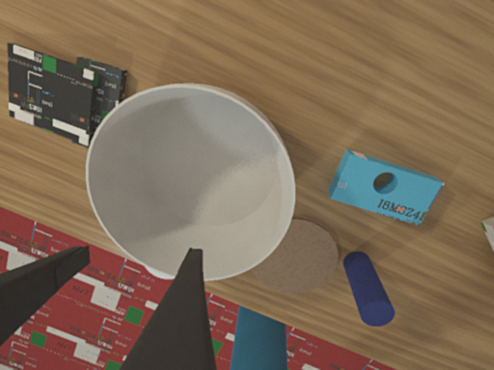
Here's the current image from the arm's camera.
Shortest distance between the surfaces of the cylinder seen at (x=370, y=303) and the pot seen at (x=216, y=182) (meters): 0.097m
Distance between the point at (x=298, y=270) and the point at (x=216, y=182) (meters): 0.135m
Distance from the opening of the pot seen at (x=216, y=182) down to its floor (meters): 0.073m
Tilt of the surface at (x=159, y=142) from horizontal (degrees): 0°
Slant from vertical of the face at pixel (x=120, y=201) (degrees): 7°
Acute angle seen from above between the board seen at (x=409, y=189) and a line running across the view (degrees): 16°
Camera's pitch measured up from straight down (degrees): 23°
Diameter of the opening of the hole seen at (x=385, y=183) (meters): 0.022m
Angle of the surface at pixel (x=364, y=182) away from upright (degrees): 90°
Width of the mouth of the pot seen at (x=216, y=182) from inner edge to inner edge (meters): 0.158m
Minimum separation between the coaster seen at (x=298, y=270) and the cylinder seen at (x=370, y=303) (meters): 0.007m
